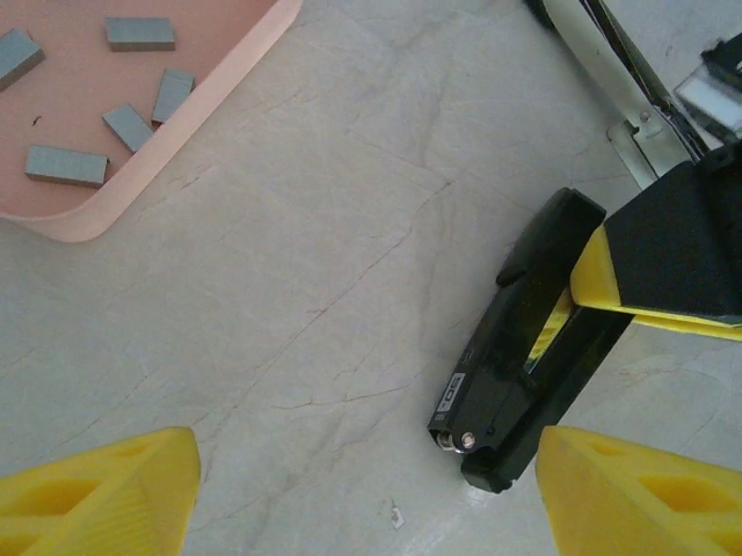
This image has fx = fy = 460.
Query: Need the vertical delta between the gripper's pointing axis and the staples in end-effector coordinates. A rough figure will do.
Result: Up 34 mm.
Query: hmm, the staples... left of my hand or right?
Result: Left.
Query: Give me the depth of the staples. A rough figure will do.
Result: 178 mm.
